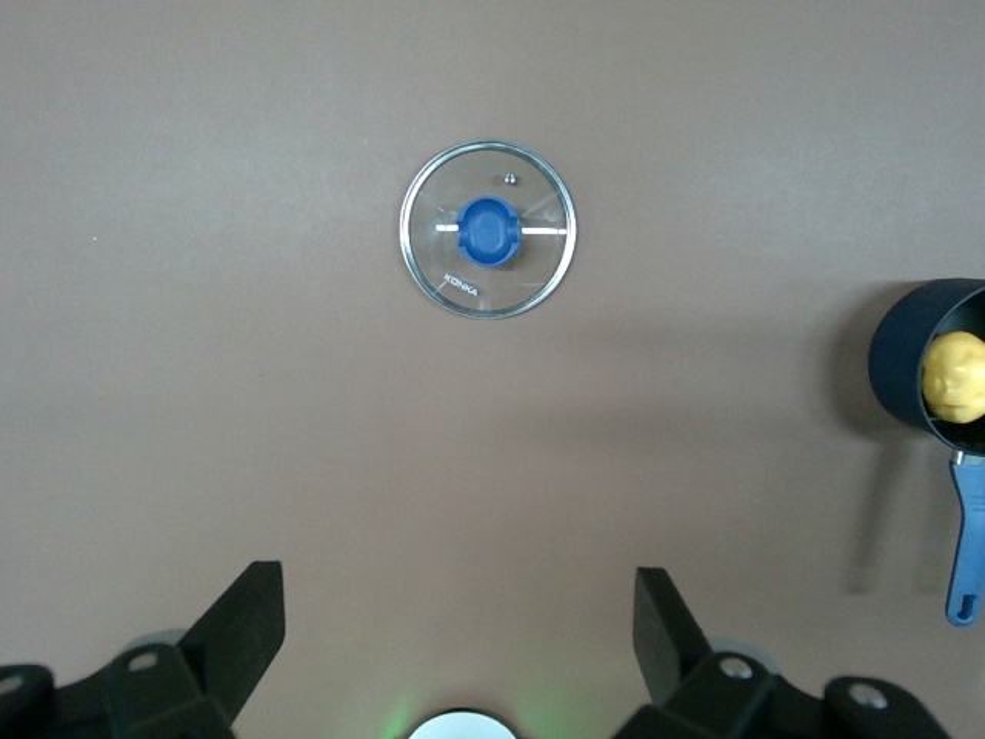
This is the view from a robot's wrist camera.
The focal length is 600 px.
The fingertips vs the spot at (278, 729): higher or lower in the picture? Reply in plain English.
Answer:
The fingertips are higher in the picture.
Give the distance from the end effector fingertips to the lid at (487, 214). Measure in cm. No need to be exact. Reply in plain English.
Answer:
Close to 43 centimeters.
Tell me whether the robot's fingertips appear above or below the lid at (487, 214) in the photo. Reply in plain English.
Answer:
In the photo, the robot's fingertips are below the lid at (487, 214).
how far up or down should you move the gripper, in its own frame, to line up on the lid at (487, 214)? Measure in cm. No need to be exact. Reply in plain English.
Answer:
It's 17 centimeters up in the gripper's frame.
